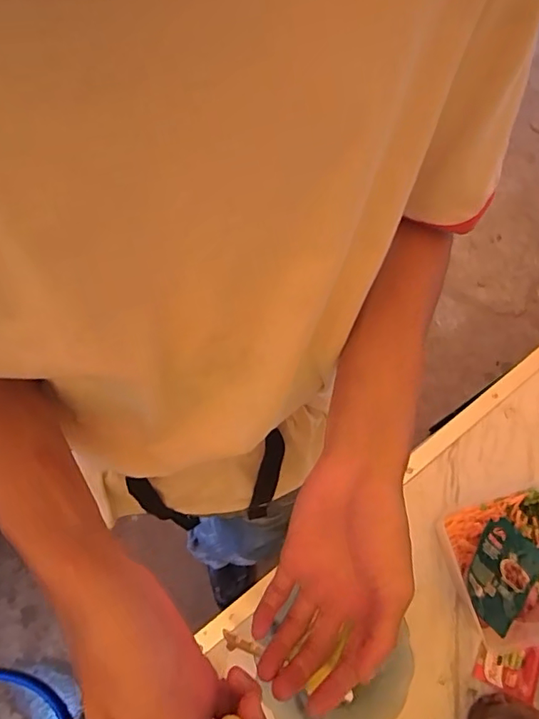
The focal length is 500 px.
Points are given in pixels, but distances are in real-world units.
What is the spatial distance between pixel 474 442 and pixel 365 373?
445 mm

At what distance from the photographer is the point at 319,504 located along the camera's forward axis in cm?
31.7

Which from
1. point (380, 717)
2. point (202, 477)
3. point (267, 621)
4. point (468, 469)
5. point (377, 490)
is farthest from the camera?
point (468, 469)

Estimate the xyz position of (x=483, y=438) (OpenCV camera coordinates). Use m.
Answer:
(0.308, 0.114, 0.704)

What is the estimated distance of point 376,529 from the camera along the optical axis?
0.293 meters

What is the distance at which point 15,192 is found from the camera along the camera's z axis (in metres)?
0.205

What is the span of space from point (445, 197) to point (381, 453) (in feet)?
0.596

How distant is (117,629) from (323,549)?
139 mm

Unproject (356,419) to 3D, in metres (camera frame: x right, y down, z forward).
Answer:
(0.057, 0.039, 0.323)

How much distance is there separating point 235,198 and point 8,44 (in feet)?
0.349

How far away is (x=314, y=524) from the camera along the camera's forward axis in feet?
1.052

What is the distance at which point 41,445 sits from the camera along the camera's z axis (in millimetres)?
332

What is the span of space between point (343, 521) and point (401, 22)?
0.259m

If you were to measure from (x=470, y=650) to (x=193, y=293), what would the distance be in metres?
0.591

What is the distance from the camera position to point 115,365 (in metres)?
0.309

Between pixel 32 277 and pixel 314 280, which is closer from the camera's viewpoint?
pixel 32 277

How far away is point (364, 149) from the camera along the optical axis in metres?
0.247

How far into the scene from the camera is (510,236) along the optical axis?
159.5cm

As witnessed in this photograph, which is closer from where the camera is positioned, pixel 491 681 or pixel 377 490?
pixel 377 490

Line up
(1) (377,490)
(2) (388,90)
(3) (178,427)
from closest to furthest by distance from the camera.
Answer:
(2) (388,90) < (1) (377,490) < (3) (178,427)

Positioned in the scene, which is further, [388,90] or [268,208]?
[268,208]

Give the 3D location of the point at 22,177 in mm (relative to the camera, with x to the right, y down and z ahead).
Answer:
(-94, -69, 200)

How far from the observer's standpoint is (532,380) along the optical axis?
0.725 m
